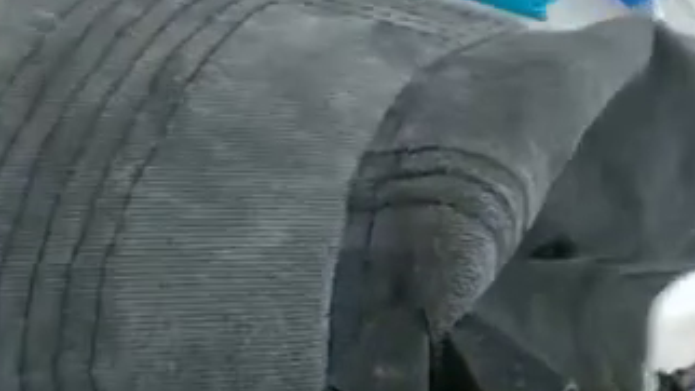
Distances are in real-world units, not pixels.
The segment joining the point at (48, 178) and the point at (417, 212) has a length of 6.6 cm.
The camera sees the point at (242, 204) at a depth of 12.1 cm.
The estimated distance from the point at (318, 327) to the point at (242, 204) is 2.5 cm.
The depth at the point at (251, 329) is 11.5 cm.
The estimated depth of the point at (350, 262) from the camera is 11.5 cm.
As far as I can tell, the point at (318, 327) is 11.5 cm from the camera.
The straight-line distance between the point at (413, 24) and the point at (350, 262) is 5.4 cm.
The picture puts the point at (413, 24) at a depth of 14.2 cm.
